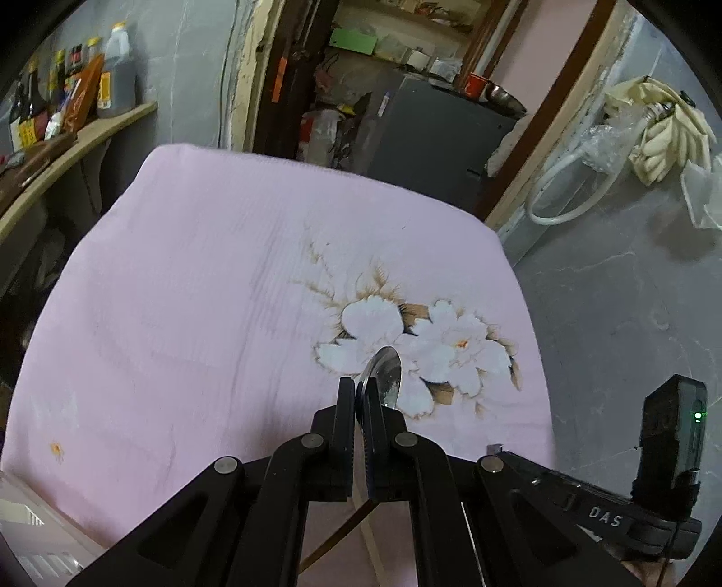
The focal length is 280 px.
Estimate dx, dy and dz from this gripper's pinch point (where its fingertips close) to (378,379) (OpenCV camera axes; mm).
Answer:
(10, -6, -8)

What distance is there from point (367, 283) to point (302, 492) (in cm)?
19.0

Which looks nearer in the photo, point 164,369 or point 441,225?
point 164,369

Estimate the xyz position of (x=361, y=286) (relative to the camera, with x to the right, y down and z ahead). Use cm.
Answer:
(0.4, -2.4, 23.3)

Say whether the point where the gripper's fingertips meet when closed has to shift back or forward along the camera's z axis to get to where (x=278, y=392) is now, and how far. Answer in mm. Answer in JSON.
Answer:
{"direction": "forward", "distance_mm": 33}

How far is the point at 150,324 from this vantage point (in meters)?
0.15

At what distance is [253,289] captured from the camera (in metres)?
0.20

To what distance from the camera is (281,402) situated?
16.1 centimetres

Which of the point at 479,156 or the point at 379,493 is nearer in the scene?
the point at 379,493

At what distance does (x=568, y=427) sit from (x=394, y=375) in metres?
0.58

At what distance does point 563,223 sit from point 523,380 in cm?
59.1

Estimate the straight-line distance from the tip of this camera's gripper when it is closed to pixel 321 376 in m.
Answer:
0.05

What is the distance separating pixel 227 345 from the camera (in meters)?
0.17

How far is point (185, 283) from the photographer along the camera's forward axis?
0.18 m

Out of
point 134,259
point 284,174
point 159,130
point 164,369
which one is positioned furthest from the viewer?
point 159,130

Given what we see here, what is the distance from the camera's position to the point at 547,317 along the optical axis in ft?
1.93

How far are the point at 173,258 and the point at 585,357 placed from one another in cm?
71.2

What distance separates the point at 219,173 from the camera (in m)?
0.25

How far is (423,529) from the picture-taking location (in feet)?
0.15

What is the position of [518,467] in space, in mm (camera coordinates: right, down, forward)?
(47, 44, 62)

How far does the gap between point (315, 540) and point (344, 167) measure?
1.60 metres

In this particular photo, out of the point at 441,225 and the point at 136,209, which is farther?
the point at 441,225

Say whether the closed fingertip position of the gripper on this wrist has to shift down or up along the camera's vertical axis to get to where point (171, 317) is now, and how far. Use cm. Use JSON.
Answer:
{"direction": "up", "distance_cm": 3.3}

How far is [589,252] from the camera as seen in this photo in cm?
46.9

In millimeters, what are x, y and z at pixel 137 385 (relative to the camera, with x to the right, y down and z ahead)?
(-139, 45, 132)

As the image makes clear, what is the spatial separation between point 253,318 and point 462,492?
0.549 feet

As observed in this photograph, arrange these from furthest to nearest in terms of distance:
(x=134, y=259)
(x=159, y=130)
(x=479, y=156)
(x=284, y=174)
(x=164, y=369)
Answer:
(x=479, y=156) > (x=159, y=130) > (x=284, y=174) > (x=134, y=259) > (x=164, y=369)
